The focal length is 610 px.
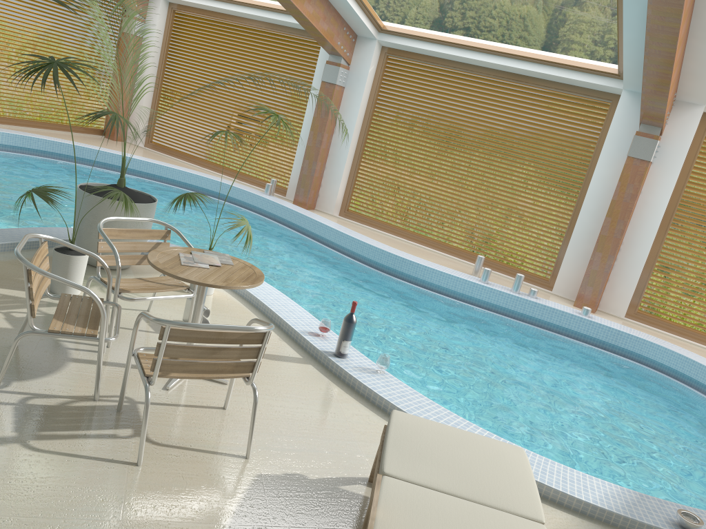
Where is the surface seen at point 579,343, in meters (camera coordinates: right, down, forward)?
(2.93, 1.02, 7.91)

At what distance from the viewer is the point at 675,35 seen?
5.76 meters

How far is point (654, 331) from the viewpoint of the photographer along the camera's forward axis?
8513 mm

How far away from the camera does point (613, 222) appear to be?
27.5 ft

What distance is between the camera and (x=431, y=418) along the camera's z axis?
395 centimetres

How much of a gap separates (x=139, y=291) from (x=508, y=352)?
14.0 ft

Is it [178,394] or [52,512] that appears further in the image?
[178,394]

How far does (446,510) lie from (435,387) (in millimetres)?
2960

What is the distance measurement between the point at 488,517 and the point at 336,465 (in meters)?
1.08

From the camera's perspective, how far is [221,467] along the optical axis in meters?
3.02

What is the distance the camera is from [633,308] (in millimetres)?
8865

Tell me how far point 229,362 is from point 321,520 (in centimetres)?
86

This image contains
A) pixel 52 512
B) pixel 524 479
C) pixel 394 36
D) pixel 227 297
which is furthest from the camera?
pixel 394 36

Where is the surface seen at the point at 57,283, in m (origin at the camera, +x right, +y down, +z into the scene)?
(-2.17, 0.14, 4.49)

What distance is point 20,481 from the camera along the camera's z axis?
2.57m

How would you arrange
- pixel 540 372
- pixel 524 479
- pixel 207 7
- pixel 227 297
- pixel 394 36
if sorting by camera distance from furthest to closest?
pixel 207 7
pixel 394 36
pixel 540 372
pixel 227 297
pixel 524 479

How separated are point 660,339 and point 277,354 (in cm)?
558

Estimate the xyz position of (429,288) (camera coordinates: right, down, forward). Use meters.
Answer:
(1.07, 0.34, 8.59)

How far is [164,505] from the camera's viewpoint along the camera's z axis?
8.72ft

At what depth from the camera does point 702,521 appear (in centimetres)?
342

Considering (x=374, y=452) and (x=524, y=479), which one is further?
(x=374, y=452)

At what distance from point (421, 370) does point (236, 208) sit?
6030 millimetres

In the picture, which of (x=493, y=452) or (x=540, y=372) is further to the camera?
(x=540, y=372)
